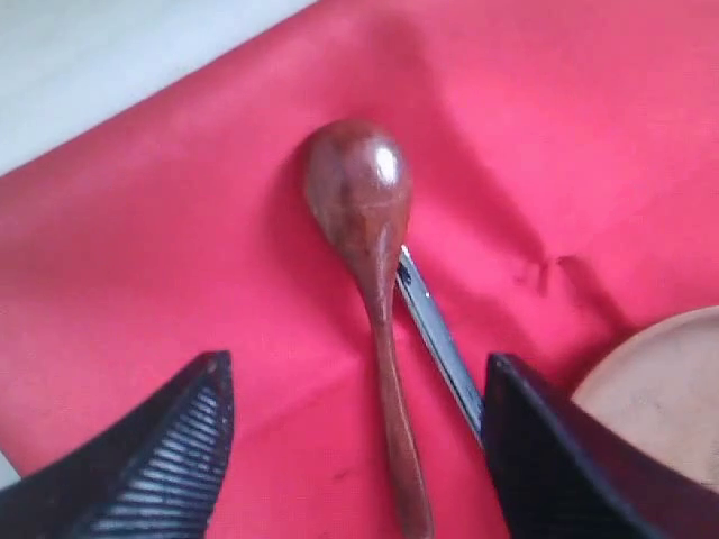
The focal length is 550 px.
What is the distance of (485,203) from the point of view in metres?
0.219

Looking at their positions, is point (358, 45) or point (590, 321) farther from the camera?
point (590, 321)

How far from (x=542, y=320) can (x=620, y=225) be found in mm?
49

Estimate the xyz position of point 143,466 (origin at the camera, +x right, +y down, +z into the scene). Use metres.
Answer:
(-0.028, 0.029, 0.074)

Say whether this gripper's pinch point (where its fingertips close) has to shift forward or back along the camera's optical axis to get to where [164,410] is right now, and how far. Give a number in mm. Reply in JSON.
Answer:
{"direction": "back", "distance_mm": 31}

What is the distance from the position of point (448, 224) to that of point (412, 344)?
52 mm

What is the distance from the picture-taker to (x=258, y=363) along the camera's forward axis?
0.221 metres

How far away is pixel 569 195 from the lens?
220 millimetres

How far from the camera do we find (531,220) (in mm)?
221

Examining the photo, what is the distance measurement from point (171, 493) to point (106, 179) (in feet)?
0.466

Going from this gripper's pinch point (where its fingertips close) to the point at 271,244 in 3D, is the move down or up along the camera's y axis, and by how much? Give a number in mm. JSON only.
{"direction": "up", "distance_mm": 32}

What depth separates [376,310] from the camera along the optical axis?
0.216 m

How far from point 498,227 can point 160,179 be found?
0.130 metres

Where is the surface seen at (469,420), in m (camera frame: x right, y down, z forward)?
(0.047, 0.074, 0.233)

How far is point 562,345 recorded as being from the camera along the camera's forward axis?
0.756 ft

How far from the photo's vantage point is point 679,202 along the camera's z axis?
0.224m

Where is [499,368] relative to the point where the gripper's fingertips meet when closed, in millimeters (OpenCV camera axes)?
(26, -8, -13)

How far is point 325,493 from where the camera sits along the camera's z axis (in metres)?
0.234

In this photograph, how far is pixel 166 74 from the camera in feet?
0.694

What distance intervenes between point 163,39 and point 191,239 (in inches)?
3.00

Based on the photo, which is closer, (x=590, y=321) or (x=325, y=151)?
(x=325, y=151)

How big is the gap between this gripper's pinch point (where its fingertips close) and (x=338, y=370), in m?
0.109

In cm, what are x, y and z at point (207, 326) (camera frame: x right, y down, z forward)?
(-5.9, 3.2, 21.6)

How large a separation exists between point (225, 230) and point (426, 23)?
0.347 ft
